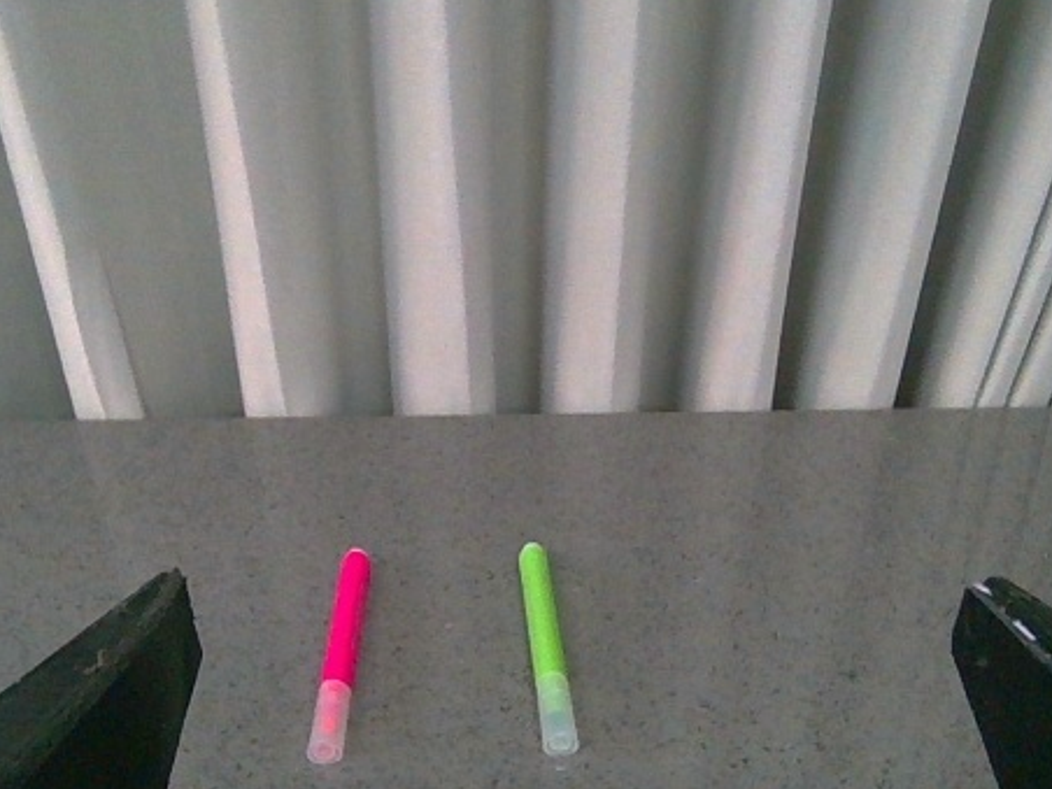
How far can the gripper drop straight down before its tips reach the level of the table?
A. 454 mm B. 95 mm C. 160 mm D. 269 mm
D. 269 mm
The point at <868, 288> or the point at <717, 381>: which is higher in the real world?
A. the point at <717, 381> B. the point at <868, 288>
B. the point at <868, 288>
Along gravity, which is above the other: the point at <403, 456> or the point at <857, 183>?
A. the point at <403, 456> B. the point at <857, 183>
B. the point at <857, 183>
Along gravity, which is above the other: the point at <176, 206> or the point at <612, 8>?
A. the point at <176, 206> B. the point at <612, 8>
B. the point at <612, 8>
